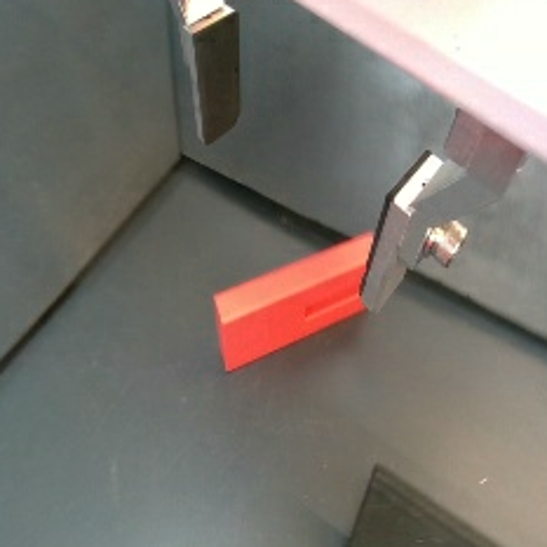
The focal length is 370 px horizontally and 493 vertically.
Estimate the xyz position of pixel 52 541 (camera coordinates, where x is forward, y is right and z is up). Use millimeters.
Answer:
(174, -107, -97)

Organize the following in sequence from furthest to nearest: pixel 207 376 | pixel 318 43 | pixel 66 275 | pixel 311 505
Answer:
pixel 318 43 > pixel 66 275 > pixel 207 376 > pixel 311 505

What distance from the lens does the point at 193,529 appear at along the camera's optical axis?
0.179 meters

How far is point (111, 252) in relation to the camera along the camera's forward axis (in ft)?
0.871

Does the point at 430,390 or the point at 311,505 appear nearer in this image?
the point at 311,505

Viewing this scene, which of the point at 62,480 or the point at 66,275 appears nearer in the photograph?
the point at 62,480

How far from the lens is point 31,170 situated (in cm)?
23.0

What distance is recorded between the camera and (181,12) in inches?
5.53

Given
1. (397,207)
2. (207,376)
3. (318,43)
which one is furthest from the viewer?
(318,43)

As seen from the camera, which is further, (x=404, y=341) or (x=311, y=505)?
(x=404, y=341)

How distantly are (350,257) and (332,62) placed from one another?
0.121 m

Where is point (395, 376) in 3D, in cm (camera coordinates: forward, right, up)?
(22.4, 7.4, -4.7)

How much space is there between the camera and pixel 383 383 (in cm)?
22.2

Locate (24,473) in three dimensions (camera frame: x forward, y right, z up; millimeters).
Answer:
(188, -130, -79)

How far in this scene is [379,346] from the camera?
0.234 metres

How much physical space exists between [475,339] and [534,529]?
0.274 ft

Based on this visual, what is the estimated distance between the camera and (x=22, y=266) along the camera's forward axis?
223mm

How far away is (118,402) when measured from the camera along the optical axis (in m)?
0.210

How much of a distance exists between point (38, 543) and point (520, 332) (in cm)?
29.1

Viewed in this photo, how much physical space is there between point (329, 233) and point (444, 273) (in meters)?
0.081

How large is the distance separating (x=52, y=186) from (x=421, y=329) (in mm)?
253

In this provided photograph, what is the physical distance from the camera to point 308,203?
27.5 centimetres

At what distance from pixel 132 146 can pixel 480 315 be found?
26.6 centimetres
